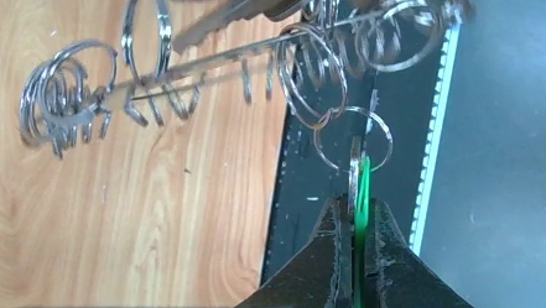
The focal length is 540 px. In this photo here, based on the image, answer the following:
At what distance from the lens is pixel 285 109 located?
409 millimetres

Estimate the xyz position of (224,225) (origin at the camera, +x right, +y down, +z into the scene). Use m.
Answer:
(-0.034, 0.054, 0.412)

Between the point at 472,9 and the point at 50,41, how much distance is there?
311 millimetres

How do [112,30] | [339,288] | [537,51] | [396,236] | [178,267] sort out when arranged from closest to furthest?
[339,288]
[396,236]
[112,30]
[178,267]
[537,51]

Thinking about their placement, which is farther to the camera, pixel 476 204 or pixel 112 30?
pixel 476 204

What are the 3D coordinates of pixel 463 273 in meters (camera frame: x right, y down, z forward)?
(0.169, 0.107, 0.455)

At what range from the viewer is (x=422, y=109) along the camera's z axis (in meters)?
0.427

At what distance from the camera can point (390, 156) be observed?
0.426m

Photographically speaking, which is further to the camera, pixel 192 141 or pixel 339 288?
pixel 192 141

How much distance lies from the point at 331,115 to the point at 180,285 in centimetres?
16.8

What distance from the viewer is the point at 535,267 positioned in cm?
47.1

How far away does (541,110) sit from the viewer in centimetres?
45.0

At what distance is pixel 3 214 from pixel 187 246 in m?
0.120

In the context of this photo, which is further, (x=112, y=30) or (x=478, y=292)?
(x=478, y=292)

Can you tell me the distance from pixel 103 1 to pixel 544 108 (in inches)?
14.45

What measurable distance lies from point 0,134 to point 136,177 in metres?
0.087

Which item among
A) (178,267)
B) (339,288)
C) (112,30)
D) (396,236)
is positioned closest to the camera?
(339,288)

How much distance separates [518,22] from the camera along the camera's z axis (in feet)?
1.425

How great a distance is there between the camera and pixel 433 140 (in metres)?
0.433

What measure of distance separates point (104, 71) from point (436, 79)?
0.817 ft

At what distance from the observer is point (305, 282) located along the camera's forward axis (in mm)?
89

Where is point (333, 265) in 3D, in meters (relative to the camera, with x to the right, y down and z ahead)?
(0.011, 0.020, 0.097)

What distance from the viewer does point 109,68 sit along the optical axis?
38.2cm
